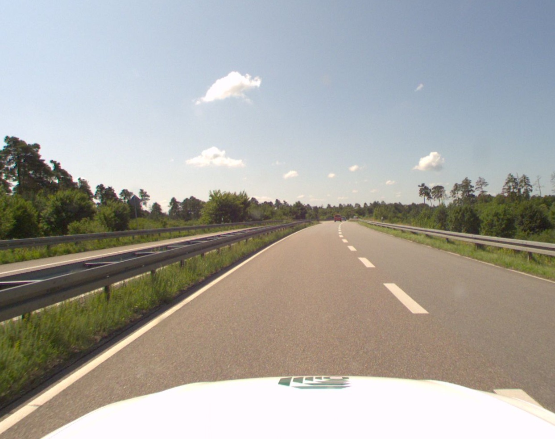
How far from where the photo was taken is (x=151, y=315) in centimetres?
685

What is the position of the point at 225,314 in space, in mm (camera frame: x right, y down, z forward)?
(-786, 1452, 6815)

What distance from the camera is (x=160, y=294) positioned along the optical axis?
766 centimetres

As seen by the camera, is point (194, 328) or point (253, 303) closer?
point (194, 328)

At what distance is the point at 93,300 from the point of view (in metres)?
6.38

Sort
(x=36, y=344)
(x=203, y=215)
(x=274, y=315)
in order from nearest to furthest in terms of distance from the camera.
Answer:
1. (x=36, y=344)
2. (x=274, y=315)
3. (x=203, y=215)

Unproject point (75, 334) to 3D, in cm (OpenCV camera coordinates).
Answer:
(-242, 137, 546)

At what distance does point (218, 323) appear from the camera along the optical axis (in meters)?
6.29

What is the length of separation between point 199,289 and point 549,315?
647cm

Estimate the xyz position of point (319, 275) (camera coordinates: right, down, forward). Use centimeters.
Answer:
(110, 140, 1093)

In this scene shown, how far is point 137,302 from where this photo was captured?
7369 mm

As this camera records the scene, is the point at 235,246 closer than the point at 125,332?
No

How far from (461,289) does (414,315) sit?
9.68 ft

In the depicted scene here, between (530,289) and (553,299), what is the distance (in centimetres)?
110

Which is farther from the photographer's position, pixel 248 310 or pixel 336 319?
pixel 248 310

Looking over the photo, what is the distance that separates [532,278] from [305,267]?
6003mm

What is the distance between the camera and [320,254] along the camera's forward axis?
671 inches

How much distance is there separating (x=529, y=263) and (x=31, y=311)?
11.7 metres

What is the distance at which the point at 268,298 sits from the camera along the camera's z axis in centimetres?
813

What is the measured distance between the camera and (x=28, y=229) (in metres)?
52.2

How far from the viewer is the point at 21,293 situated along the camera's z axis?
181 inches

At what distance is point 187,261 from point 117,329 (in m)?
5.79

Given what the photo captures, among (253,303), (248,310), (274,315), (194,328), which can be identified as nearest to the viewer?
(194,328)
